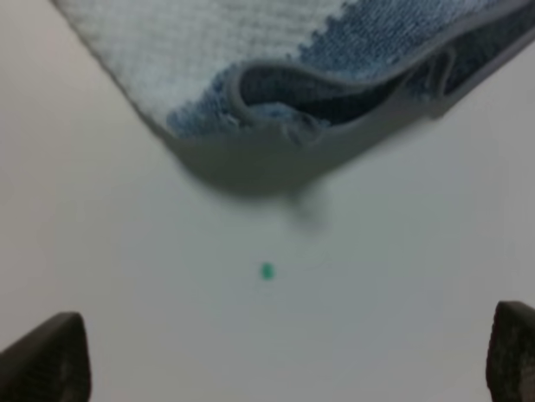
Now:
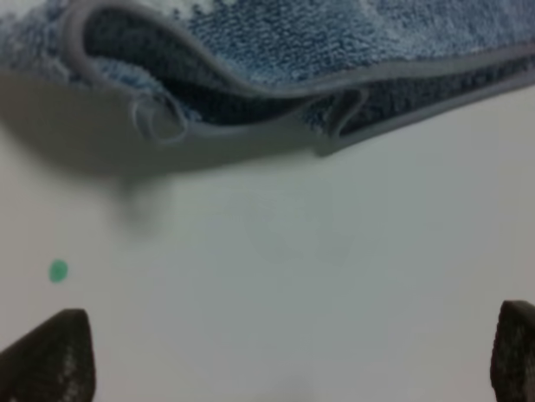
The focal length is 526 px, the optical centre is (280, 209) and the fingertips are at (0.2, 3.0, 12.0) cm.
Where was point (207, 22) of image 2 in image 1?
[312, 53]
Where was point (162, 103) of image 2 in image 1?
[300, 120]
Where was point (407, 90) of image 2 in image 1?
[491, 35]
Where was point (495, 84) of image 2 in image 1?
out of view
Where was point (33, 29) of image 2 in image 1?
[209, 101]
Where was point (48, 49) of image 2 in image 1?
[222, 110]
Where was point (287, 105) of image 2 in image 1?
[391, 86]
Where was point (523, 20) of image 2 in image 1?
out of view
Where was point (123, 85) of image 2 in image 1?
[272, 117]
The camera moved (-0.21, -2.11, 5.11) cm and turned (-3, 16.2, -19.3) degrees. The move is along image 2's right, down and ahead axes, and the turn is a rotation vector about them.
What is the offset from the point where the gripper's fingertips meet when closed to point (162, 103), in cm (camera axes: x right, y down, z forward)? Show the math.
In image 1: (300, 120)
Lens distortion: small
Corrected for the turn = (300, 120) rotated by (3, -16.2, 19.3) degrees = (186, 76)
Shift in y = 76 - 103 = -27 px
Pixels from centre = 76 - 209 = -133 px
Depth = (focal length * move down - pixels from centre * move ahead) / shift = (526 * (-2.11) - (-133) * 5.11) / (-27) = (-1109.86 - (-679.63)) / (-27) = -430.23 / (-27) = 15.9 cm
Right of the camera = (x - centre x) * depth / focal length = (162 - 280) * 15.9 / 526 = -3.6 cm
Down from the camera = (y - centre y) * depth / focal length = (103 - 209) * 15.9 / 526 = -3.2 cm
Offset = (right, down, depth) - fingertips = (-3.6, -3.2, 15.9) - (0.2, 3.0, 12.0) = (-3.8, -6.2, 3.9) cm
Would closing now pinch that exact spot? no
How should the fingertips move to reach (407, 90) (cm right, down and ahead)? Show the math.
In image 1: (491, 35)
Lens distortion: small, but there's too little parallax to triangulate reliably
Depth ≈ 22.9 cm
Right of the camera = (x - centre x) * depth / focal length = (407 - 280) * 22.9 / 526 = 5.5 cm
Down from the camera = (y - centre y) * depth / focal length = (90 - 209) * 22.9 / 526 = -5.2 cm
Offset = (right, down, depth) - fingertips = (5.5, -5.2, 22.9) - (0.2, 3.0, 12.0) = (5.3, -8.2, 10.9) cm
Would closing now pinch that exact spot? no
